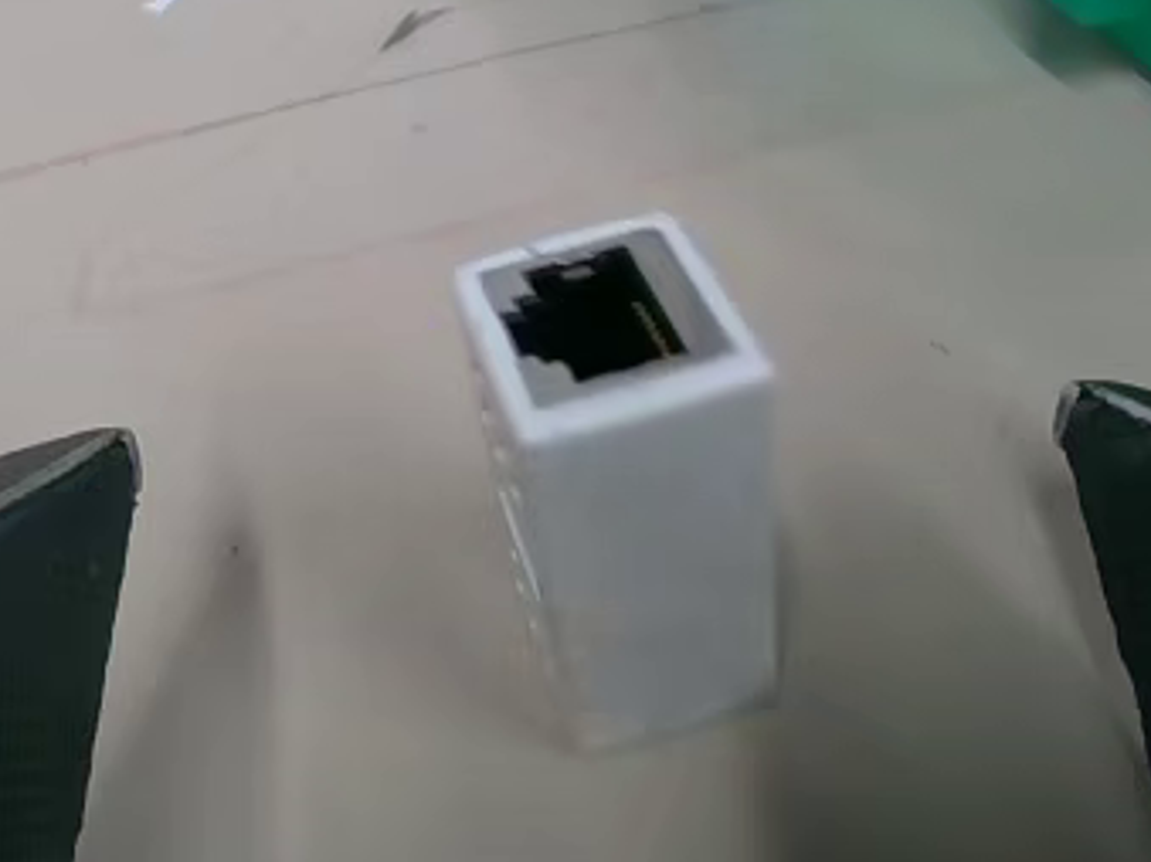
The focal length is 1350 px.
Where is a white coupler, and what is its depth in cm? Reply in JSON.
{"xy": [619, 480], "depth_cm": 8.6}
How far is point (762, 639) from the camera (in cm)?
9.9
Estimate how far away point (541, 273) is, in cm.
9.5
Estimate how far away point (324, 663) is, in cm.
11.0
